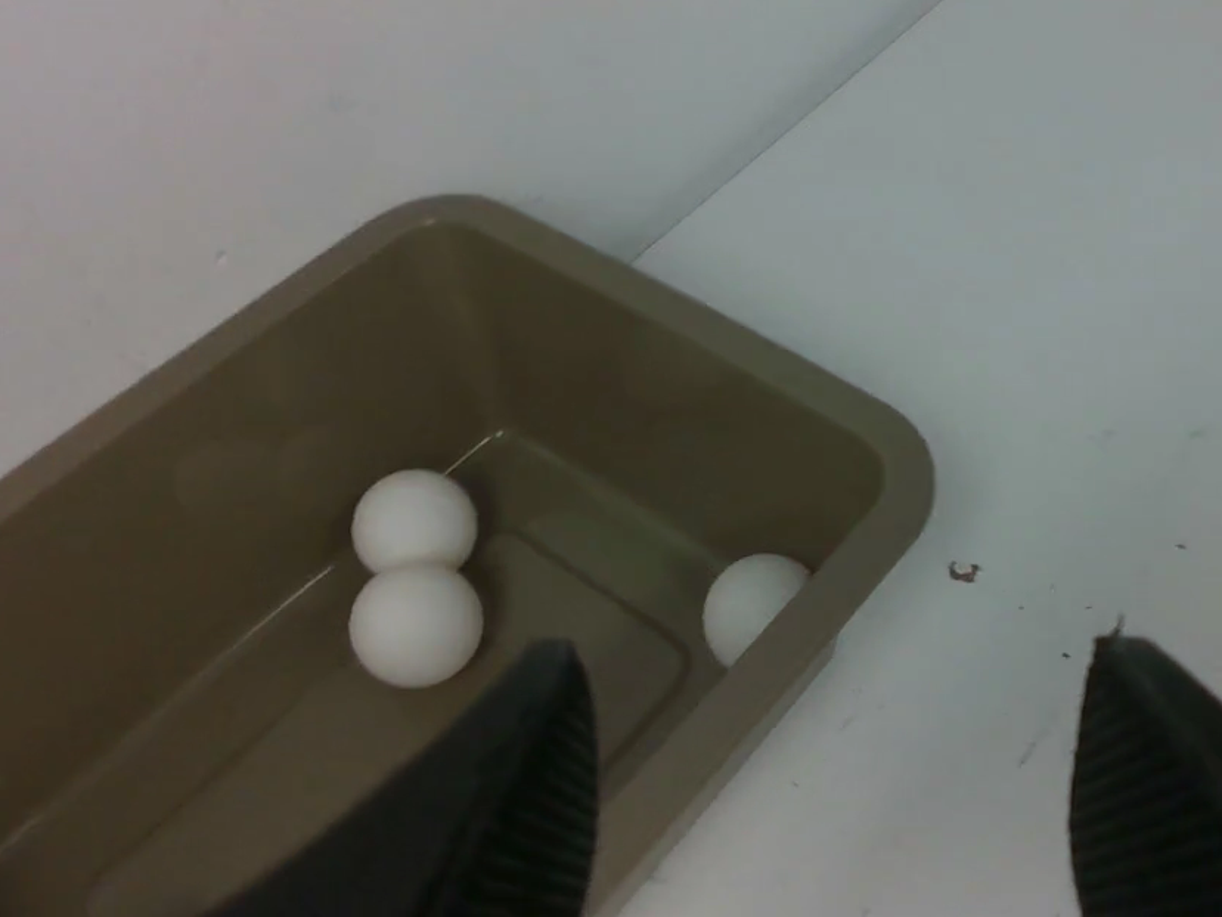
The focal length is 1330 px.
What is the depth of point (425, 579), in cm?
42.9
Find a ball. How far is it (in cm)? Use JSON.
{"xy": [416, 516], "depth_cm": 44.6}
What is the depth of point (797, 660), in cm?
33.7
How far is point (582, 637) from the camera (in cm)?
45.2
